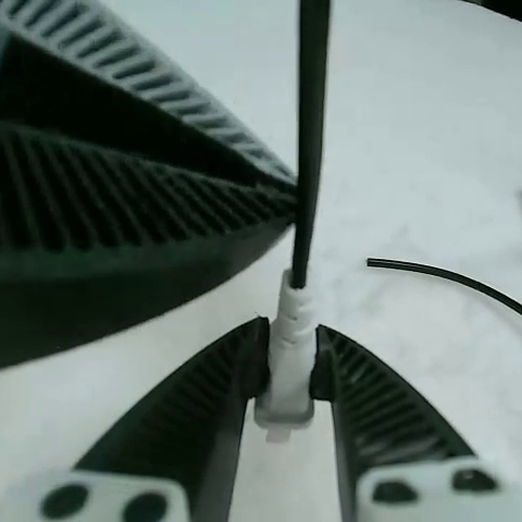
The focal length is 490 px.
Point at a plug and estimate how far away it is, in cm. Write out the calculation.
Position in the image: (285, 381)
Edge pixels: (269, 344), (316, 352)
Size in pixels = √((316 - 269)² + (352 - 344)²) = 48 px
Physical size ≈ 1.2 cm
Depth = focal length · physical size / size in pixels = 490 · 1.2 / 48 = 12.2 cm
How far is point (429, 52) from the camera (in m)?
0.407
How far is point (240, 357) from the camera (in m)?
0.113
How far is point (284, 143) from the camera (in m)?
0.339
